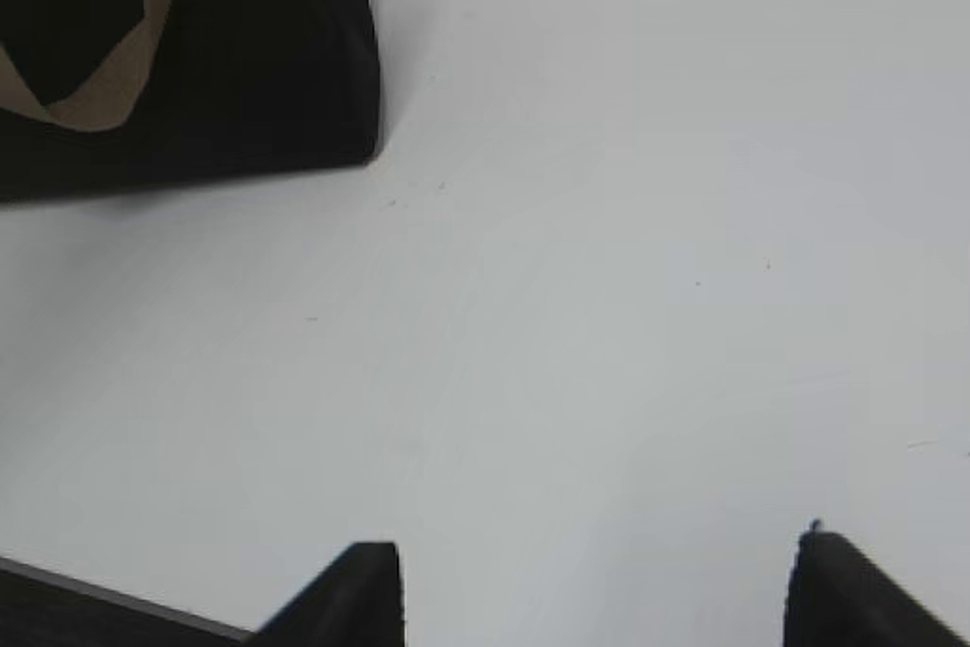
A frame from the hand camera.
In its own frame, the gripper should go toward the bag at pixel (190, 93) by 17.1 cm left and 3.4 cm up.
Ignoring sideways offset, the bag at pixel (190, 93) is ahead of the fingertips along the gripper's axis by 33.2 cm.
